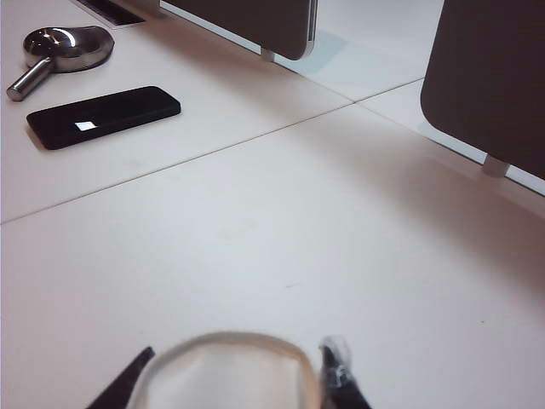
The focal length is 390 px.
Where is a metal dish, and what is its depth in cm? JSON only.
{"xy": [61, 49], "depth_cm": 57.8}
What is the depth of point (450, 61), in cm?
39.0
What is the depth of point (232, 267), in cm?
29.9
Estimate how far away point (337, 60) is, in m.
0.657
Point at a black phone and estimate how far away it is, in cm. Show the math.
Position in the image: (104, 116)
Edges: (35, 133), (174, 98)
Apparent size = sqrt((174 - 35)^2 + (133 - 98)^2) = 143 px
Physical size: about 16.1 cm
Distance from the camera = focal length * physical size / apparent size = 390 * 16.1 / 143 = 43.9 cm
